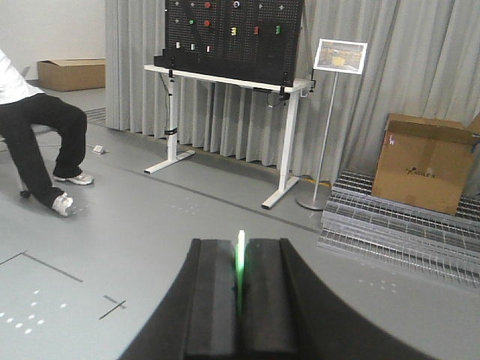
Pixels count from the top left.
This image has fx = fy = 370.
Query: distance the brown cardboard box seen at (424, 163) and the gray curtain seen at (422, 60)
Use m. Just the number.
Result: 0.829
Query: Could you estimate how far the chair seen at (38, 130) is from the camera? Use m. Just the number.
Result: 2.430
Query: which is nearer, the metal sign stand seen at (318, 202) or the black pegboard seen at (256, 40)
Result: black pegboard
